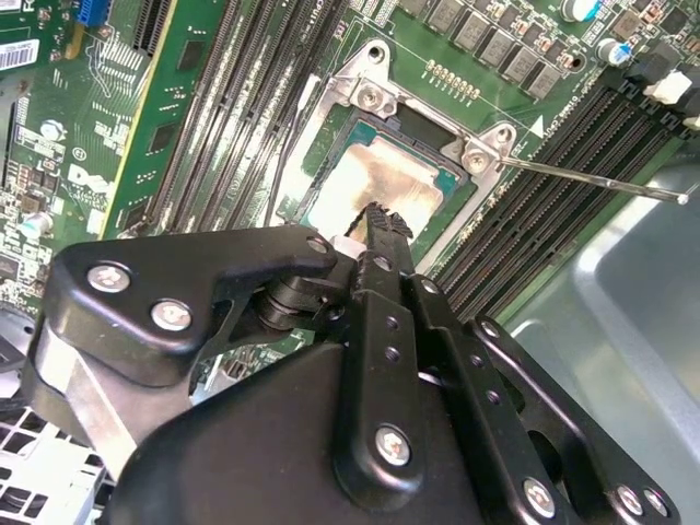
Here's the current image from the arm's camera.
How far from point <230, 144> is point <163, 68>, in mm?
43 mm.
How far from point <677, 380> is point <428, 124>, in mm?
117 mm.
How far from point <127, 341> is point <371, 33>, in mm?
125 mm.
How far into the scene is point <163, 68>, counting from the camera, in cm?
12.3 cm.
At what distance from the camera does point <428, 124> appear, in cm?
15.9 cm.
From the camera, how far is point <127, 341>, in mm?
63 mm.
